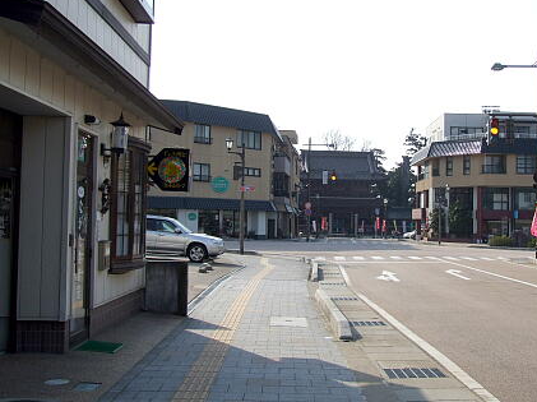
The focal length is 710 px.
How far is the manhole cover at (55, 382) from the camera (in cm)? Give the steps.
Edges: (44, 382), (69, 381)
Physical size ≈ 26.6 cm
Size in the image = √((69 − 44)² + (382 − 381)²) = 25 px
Distance = focal length × physical size ÷ size in the image = 710 × 26.6 ÷ 25 = 755.4 cm
